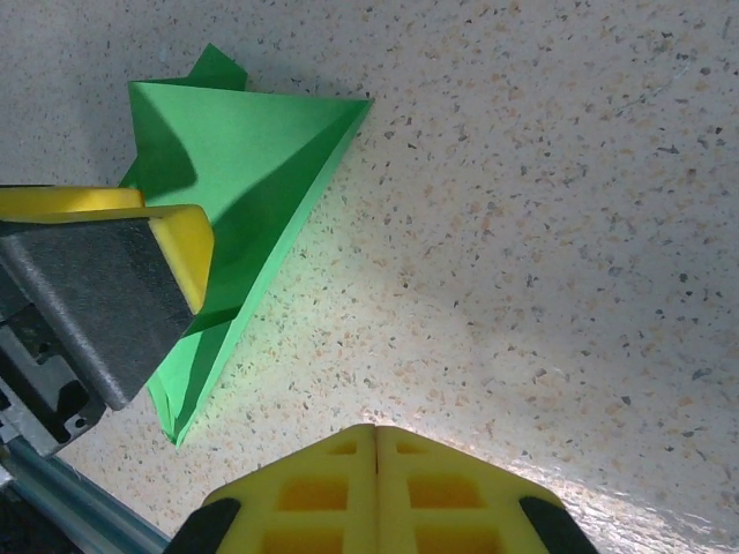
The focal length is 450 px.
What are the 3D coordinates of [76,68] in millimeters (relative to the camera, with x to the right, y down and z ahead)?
(-210, -152, 319)

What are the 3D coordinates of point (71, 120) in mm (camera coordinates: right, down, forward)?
(-217, -117, 323)

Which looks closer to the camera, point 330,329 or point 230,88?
point 330,329

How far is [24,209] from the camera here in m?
0.167

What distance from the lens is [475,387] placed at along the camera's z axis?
0.165 m

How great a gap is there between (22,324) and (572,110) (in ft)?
0.562

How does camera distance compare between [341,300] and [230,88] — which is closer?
[341,300]

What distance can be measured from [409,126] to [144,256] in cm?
10.8

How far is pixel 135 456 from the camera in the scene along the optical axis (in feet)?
0.926

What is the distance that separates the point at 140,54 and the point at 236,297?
0.179 m

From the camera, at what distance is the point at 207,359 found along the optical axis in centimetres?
22.2

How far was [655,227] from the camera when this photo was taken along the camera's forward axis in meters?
0.134

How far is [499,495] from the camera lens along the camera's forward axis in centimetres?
6.3

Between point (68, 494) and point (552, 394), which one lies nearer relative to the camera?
point (552, 394)

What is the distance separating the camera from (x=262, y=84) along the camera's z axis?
0.723 feet

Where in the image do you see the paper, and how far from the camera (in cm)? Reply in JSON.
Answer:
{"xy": [248, 150], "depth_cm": 19.8}

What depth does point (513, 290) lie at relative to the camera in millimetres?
157

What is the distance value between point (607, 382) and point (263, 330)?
15.0 centimetres
